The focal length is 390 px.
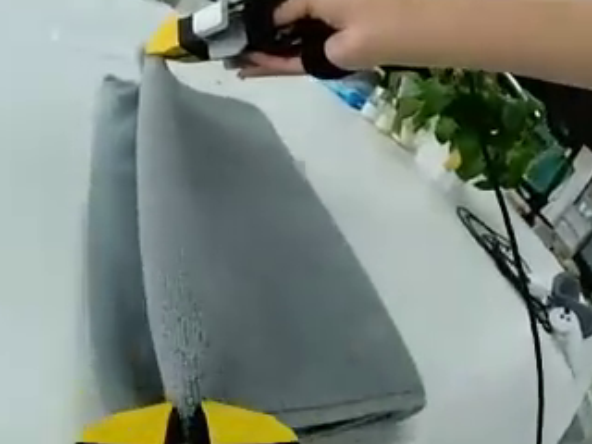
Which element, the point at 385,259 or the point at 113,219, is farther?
the point at 385,259

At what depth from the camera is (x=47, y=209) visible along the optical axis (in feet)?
0.61

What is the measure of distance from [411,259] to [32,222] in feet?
1.19

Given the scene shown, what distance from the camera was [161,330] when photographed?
0.411 ft

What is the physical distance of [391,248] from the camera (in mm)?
408

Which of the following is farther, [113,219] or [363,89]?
[363,89]

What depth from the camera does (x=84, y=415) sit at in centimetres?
11.9

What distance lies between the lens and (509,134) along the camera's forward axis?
0.69 metres

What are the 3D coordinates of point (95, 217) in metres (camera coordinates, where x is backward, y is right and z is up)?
(-0.198, -0.110, 0.003)

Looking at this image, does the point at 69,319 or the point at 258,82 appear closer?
the point at 69,319

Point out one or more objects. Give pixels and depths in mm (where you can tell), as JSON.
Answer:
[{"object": "black cable", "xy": [535, 330]}, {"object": "grey towel", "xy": [235, 276]}, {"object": "potted green plant", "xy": [480, 128], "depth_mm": 714}]

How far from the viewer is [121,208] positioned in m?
0.20

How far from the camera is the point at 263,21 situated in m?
0.27

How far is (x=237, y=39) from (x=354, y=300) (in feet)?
0.68

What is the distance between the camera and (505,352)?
0.40 m

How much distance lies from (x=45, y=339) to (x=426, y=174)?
0.83 meters

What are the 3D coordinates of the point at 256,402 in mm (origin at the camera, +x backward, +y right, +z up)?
(-134, -12, -66)

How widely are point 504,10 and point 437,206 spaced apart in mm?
525
